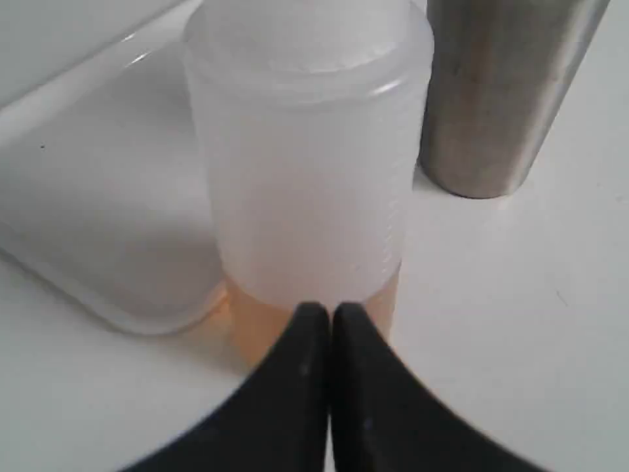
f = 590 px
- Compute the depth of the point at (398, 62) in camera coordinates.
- 14.5 centimeters
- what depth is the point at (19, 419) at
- 22.7 centimeters
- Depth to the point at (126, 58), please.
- 39.4 centimeters
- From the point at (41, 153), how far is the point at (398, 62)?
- 25.3 centimeters
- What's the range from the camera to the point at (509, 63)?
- 24.0 centimeters
